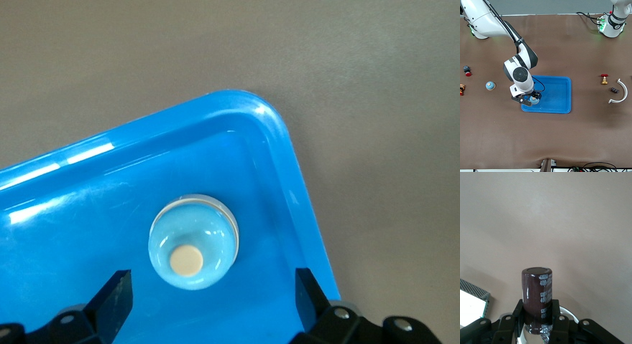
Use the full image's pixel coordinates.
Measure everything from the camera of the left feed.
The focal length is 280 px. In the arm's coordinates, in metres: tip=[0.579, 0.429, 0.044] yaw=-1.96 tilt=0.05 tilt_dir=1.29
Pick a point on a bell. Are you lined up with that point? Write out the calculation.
Bell: at (191, 240)
Where the gripper would land: (215, 267)
Error right in the picture ≈ -0.013 m
Error up in the picture ≈ 0.018 m
Picture right, in the arm's axes = (cos(yaw), sin(yaw)) = (cos(-1.96), sin(-1.96)) = (-0.379, -0.925)
Picture up, in the arm's axes = (-sin(yaw), cos(yaw)) = (0.925, -0.379)
Move = error right × picture right + error up × picture up = -0.013 × (-0.379, -0.925) + 0.018 × (0.925, -0.379) = (0.022, 0.005) m
Goal = tip + move = (0.579, 0.429) + (0.022, 0.005) = (0.601, 0.434) m
Distance to move = √(0.022² + 0.005²) = 0.023 m
Lined up (within 0.02 m)? 0.023 ≥ 0.02, so no
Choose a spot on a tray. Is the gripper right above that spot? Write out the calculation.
Tray: at (288, 165)
Where the gripper would land: (215, 267)
Error right in the picture ≈ 0.046 m
Error up in the picture ≈ 0.063 m
Picture right, in the arm's axes = (cos(yaw), sin(yaw)) = (cos(-1.96), sin(-1.96)) = (-0.379, -0.925)
Picture up, in the arm's axes = (-sin(yaw), cos(yaw)) = (0.925, -0.379)
Move = error right × picture right + error up × picture up = 0.046 × (-0.379, -0.925) + 0.063 × (0.925, -0.379) = (0.041, -0.066) m
Goal = tip + move = (0.579, 0.429) + (0.041, -0.066) = (0.620, 0.363) m
Distance to move = √(0.041² + (-0.066)²) = 0.078 m
Lined up (within 0.02 m)? 0.078 ≥ 0.02, so no
